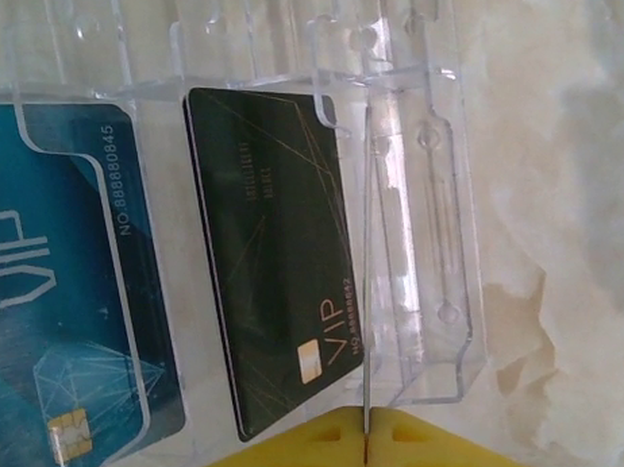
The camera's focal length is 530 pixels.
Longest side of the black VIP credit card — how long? 8.4 centimeters
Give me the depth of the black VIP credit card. 13.6 centimeters
